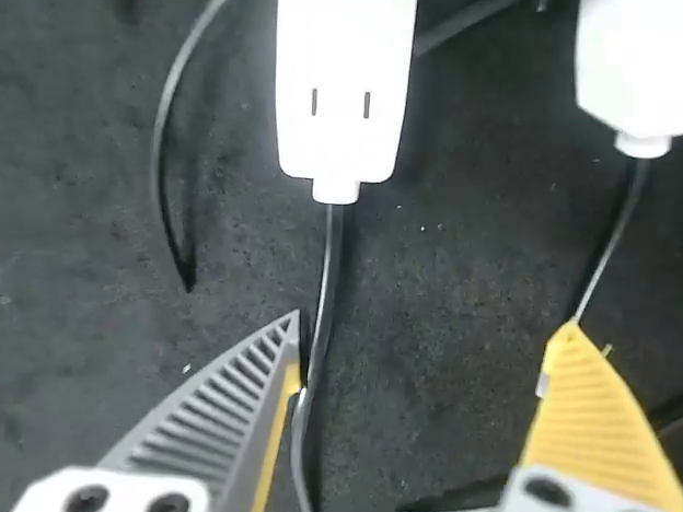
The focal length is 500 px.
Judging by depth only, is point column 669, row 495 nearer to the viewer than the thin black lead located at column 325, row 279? yep
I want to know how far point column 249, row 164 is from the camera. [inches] 5.5 in
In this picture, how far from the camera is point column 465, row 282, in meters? 0.150 m
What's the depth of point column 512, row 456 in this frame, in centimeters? 17.1 cm
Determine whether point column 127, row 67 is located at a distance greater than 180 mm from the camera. nope
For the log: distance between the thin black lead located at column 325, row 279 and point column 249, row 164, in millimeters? 41 mm
